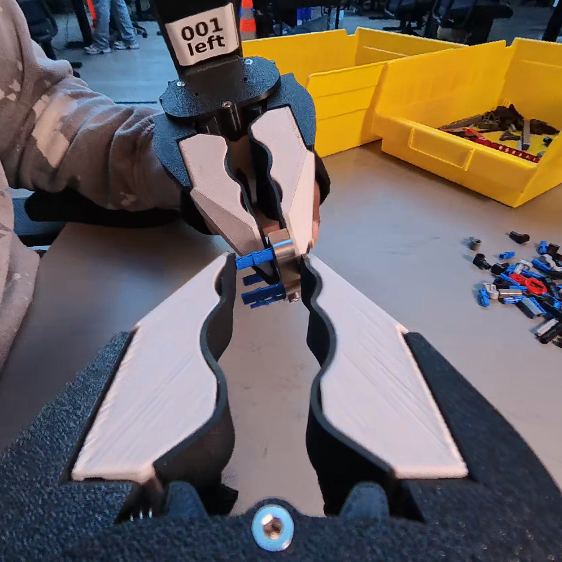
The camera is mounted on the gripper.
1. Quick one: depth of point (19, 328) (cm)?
Roughly 25.6 cm from the viewpoint.
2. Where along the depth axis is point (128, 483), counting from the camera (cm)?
Estimated at 5.9 cm.
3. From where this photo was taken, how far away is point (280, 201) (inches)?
Point (280, 201) sits about 6.6 in away.
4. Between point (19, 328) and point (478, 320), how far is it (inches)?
~13.1 in
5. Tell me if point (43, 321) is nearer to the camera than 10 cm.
nope
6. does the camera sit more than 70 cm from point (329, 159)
nope
